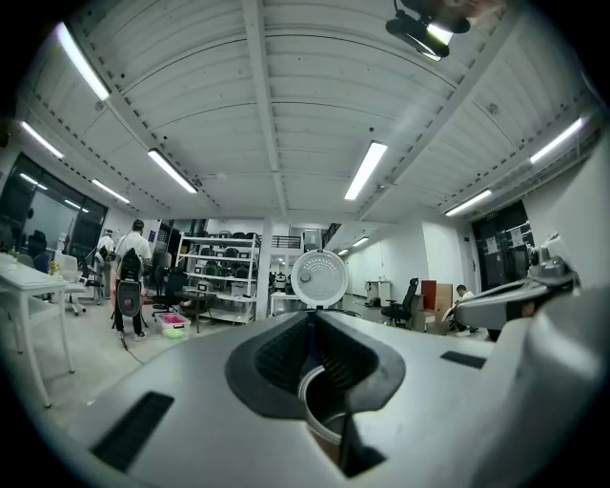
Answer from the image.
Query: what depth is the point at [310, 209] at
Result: About 370.7 cm
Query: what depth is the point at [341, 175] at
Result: About 242.1 cm
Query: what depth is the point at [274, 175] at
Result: About 219.5 cm
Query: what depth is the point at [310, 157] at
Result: About 204.9 cm
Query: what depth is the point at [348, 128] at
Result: About 150.8 cm
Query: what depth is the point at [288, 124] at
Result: About 149.3 cm
